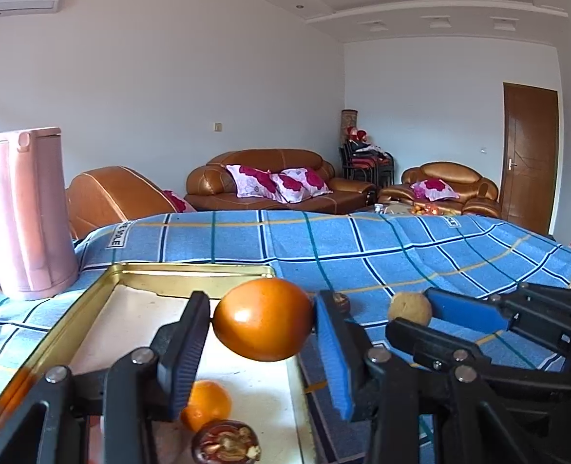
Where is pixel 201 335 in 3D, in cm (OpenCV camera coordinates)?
(-3.0, 3.8, 10.0)

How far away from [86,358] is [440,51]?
4.90 m

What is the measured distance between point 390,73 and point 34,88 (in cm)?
452.4

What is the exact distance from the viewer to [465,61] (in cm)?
320.4

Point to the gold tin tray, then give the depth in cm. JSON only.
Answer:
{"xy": [41, 353], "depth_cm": 15.6}

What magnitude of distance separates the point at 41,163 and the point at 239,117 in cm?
301.2

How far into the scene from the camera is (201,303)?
0.11 m

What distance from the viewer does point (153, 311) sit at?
304 millimetres

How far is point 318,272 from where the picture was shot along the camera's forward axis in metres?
0.42

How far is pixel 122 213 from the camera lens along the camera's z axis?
111.8cm

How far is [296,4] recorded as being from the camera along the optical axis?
301.5 cm

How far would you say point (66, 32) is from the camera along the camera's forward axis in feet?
4.88

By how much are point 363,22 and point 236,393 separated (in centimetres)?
457.4

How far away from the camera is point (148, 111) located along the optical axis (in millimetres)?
2277

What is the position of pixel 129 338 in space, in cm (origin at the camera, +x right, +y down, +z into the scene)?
(-15.1, 10.7, 25.1)

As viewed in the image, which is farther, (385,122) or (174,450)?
(385,122)

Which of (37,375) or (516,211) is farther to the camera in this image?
(516,211)

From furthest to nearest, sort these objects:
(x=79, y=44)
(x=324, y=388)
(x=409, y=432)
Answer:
(x=79, y=44) → (x=324, y=388) → (x=409, y=432)
